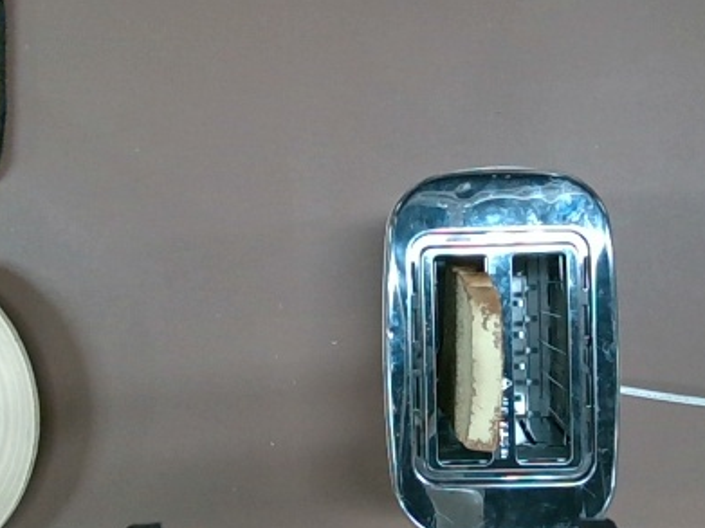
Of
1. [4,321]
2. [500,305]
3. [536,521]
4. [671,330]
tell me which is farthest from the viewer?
[4,321]

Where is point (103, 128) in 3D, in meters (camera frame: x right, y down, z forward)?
(-0.232, -0.127, 0.681)

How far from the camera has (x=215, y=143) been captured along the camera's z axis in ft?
2.19

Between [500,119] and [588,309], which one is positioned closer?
[588,309]

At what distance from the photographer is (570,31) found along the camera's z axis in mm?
624

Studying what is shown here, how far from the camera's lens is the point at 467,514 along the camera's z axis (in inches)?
17.91

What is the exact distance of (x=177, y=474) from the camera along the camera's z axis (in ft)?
2.18

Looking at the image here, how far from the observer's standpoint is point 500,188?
0.46 metres

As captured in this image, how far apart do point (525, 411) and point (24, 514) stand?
491mm

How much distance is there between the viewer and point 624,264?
2.011ft

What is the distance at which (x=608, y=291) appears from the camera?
17.53 inches

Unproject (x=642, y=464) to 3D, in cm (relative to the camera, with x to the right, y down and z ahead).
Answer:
(26.4, 18.2, 60.7)

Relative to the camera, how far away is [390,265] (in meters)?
0.47

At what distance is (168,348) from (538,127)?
15.71 inches

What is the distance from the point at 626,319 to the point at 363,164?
27.9cm

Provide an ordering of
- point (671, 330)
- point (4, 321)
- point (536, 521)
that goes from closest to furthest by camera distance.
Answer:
point (536, 521), point (671, 330), point (4, 321)

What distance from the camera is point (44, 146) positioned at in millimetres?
688

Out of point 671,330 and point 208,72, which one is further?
point 208,72

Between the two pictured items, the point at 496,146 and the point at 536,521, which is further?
the point at 496,146

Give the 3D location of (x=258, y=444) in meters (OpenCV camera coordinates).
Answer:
(-0.086, 0.168, 0.655)

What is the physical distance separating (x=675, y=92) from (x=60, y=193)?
1.897 ft

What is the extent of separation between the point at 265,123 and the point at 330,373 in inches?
9.44

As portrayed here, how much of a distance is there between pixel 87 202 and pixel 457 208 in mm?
389
